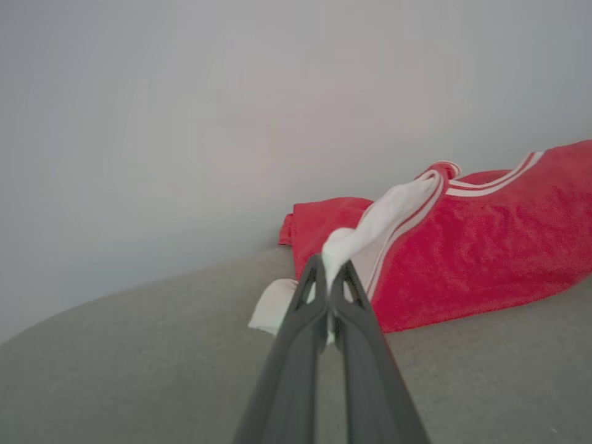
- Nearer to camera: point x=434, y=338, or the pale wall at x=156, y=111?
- point x=434, y=338
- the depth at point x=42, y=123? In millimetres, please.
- 289 millimetres
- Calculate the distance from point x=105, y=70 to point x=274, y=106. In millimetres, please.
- 149 millimetres
